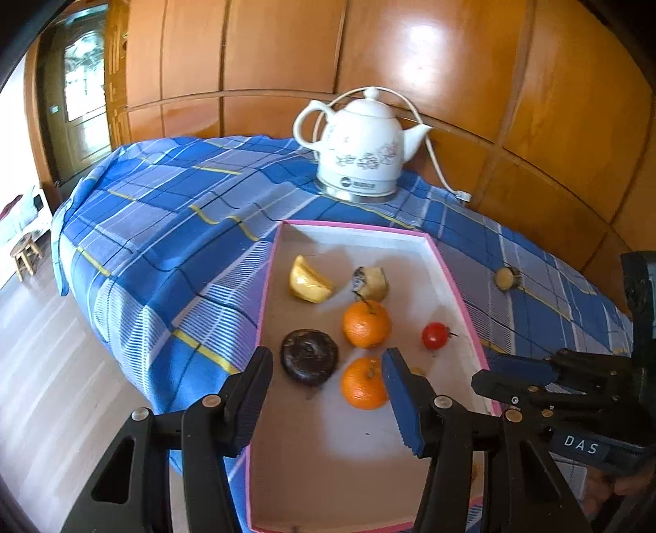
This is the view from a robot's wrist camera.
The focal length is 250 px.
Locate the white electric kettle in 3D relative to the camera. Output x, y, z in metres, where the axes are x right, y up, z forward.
0.057, 0.210, 0.344
